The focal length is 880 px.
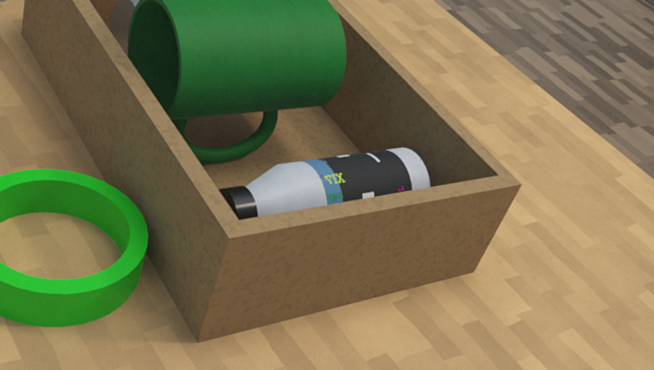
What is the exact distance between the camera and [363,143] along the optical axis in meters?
0.630

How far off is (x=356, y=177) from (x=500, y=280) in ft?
0.410

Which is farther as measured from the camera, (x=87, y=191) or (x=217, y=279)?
(x=87, y=191)

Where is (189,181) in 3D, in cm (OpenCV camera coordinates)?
(-6.9, -0.2, 43.9)

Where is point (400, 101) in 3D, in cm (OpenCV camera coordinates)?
(5.0, -5.6, 59.1)

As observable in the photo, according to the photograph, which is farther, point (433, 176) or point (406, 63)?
point (406, 63)

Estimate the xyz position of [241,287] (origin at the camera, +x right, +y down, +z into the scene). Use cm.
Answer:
(-4.3, 5.2, 44.4)

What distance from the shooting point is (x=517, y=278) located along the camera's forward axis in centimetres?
57.8

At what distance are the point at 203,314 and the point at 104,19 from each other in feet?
0.962

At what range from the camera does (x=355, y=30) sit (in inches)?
24.46

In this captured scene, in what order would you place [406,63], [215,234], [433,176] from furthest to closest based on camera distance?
[406,63] > [433,176] > [215,234]

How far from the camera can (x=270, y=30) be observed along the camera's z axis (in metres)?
0.519

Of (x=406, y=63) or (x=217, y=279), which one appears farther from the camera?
(x=406, y=63)

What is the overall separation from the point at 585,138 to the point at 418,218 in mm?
327

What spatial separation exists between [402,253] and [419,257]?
0.70 inches

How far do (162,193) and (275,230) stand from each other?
0.251ft

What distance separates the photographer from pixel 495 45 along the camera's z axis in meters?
2.730

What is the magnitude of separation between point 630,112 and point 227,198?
7.758 ft

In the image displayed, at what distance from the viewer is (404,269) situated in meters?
0.519

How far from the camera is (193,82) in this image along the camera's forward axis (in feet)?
1.622

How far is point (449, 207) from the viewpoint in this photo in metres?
0.499

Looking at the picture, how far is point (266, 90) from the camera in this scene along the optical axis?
1.732 feet

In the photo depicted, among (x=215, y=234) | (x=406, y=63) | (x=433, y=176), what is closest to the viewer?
(x=215, y=234)
